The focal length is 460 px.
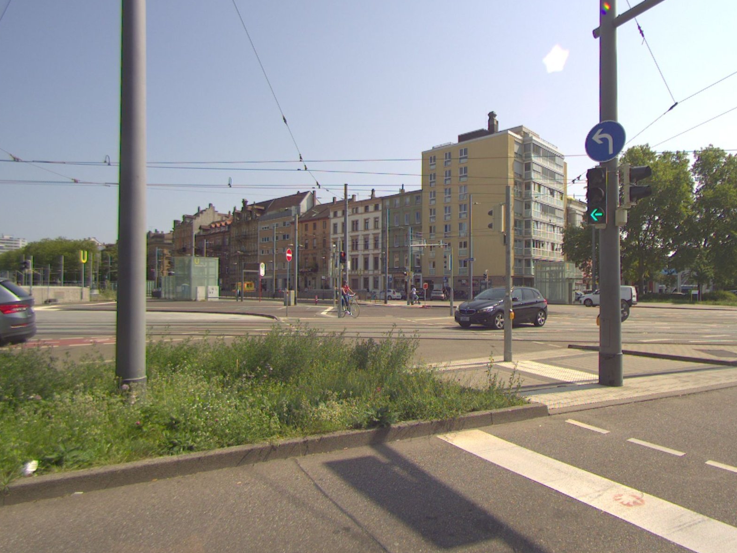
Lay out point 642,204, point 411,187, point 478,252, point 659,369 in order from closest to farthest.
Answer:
point 659,369 → point 642,204 → point 478,252 → point 411,187

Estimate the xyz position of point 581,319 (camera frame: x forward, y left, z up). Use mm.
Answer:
(19977, -9576, -1829)

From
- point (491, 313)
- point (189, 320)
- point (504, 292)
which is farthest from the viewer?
point (189, 320)

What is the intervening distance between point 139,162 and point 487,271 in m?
62.9

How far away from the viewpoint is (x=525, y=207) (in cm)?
6609

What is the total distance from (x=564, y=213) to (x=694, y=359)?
75.1 m

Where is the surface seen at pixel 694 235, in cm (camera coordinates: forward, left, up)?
(5623, -4183, 501)

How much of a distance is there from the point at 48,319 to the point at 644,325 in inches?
714

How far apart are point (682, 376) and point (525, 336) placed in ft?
19.9

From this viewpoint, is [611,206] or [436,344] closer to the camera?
[611,206]

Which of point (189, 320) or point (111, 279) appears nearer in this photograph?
point (111, 279)

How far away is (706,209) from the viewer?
5954cm

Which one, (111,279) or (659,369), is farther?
(659,369)

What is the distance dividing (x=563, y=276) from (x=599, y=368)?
42.5m

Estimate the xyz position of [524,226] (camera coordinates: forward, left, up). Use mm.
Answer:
(65949, -22909, 7123)

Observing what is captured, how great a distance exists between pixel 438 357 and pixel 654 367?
4054 millimetres

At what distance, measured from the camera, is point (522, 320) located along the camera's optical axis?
18.8 metres

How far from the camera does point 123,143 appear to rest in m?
5.15

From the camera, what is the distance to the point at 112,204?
17.1ft

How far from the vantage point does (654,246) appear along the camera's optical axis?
197 ft

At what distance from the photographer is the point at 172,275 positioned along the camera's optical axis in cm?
4806

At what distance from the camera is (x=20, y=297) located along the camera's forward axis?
9.49 metres

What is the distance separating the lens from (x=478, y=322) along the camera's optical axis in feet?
58.8
